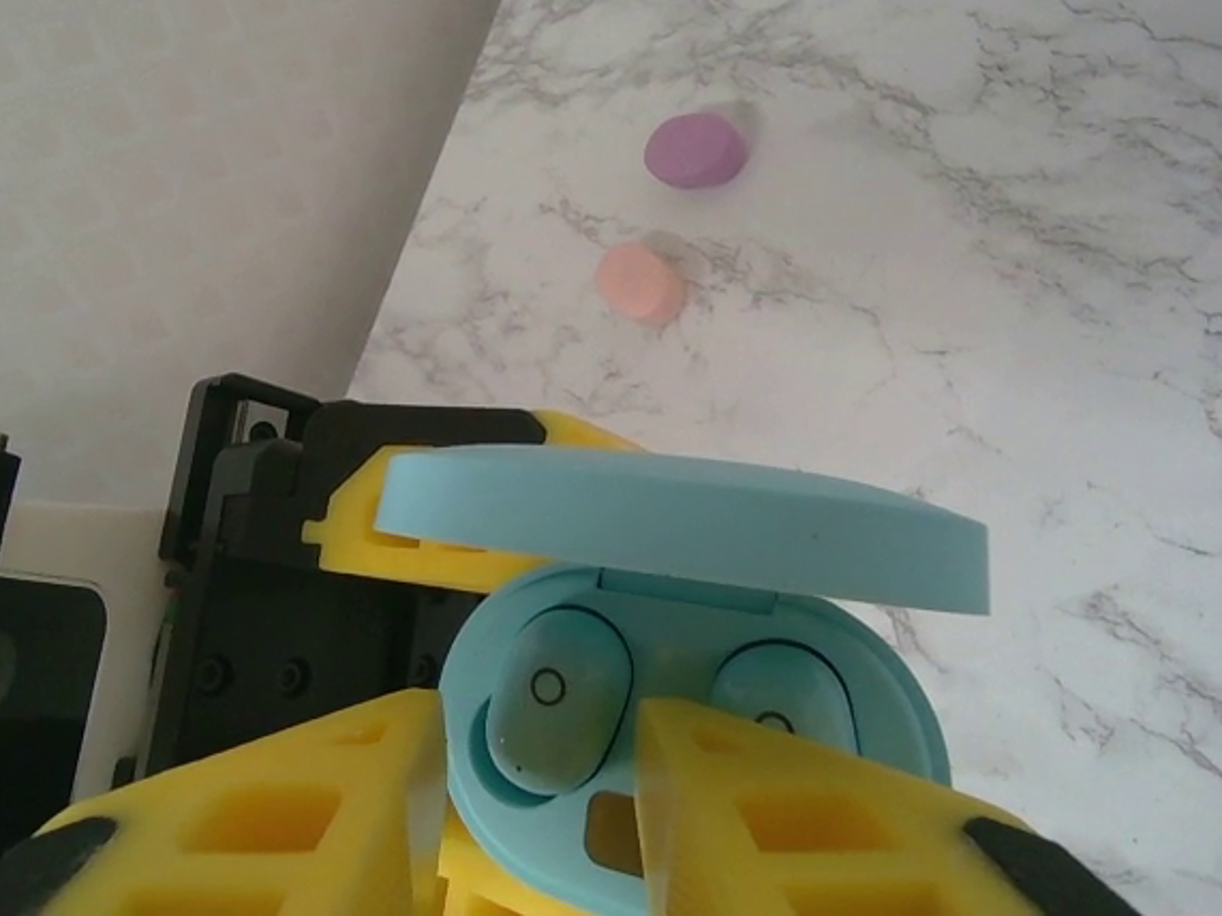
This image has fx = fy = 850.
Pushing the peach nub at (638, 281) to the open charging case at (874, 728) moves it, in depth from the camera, closer
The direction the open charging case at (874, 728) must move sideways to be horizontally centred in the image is left.
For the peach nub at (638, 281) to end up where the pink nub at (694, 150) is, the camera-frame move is 3.3 centimetres right, 7.7 centimetres up and 0.3 centimetres back.
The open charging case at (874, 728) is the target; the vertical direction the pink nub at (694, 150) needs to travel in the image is down.
